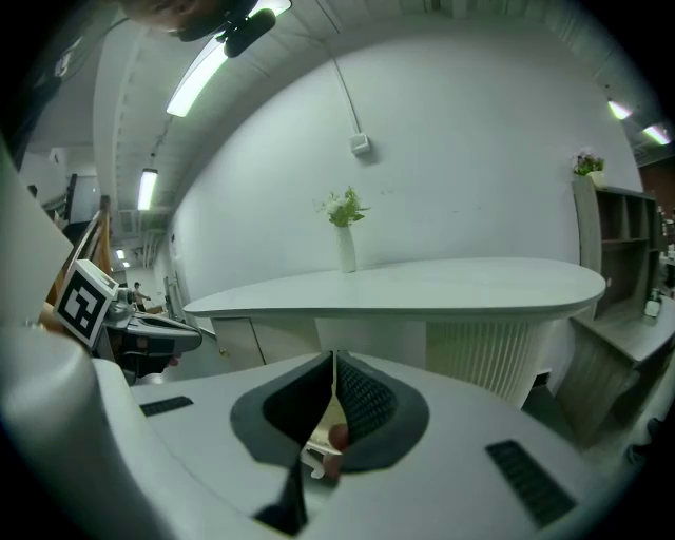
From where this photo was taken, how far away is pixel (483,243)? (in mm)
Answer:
That's 482mm.
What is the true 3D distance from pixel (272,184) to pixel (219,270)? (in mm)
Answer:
Approximately 1085mm.
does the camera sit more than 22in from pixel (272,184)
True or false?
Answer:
true
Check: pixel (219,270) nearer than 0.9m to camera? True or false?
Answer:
false
